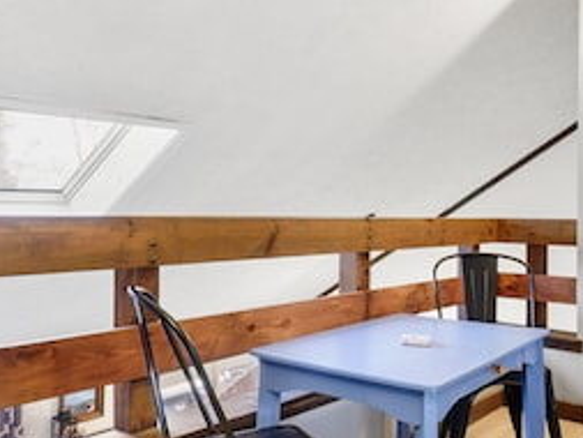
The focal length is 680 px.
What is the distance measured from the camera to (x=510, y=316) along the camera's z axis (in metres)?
5.53

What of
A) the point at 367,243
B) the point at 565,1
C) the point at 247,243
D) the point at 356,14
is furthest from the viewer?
the point at 565,1

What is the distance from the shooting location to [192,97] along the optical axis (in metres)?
3.04

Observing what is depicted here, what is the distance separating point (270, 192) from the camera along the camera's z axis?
4.04m

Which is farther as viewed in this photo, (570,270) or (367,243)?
(570,270)

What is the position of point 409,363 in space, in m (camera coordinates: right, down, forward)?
(0.30, 0.37, 1.74)

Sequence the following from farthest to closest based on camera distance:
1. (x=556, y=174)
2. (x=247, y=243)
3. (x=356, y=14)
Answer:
(x=556, y=174)
(x=356, y=14)
(x=247, y=243)

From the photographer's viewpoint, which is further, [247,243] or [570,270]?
[570,270]

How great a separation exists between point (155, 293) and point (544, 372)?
4.34 ft

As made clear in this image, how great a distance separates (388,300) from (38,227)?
1.52m

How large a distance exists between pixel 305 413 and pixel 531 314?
1.25 m

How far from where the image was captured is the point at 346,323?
245 cm

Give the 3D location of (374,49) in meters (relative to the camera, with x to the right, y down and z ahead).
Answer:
(0.41, -0.83, 3.32)

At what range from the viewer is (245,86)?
312cm

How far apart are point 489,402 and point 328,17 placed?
1.87 m

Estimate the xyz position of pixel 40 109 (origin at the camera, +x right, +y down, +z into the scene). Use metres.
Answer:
(-1.02, -0.45, 2.80)

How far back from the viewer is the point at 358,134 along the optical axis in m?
3.95

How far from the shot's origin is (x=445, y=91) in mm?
4027

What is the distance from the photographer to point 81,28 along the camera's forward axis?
2460 mm

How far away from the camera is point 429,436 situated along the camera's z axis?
1.52 meters

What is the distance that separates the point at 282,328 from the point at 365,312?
0.49 m

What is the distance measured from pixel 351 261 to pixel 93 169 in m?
1.66
